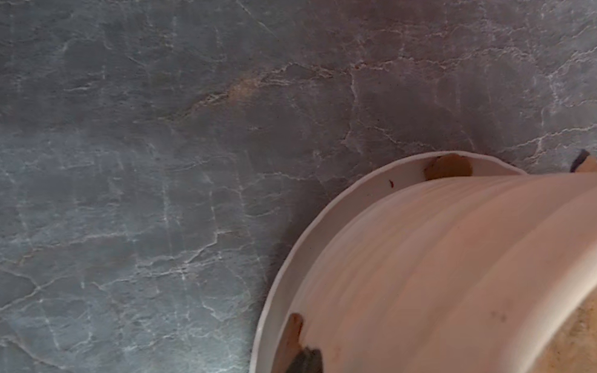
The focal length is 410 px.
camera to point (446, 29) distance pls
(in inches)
9.5

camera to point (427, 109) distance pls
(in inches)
9.6

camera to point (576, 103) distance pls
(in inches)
10.0

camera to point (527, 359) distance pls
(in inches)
2.4

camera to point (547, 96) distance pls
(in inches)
9.9

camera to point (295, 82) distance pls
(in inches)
9.2

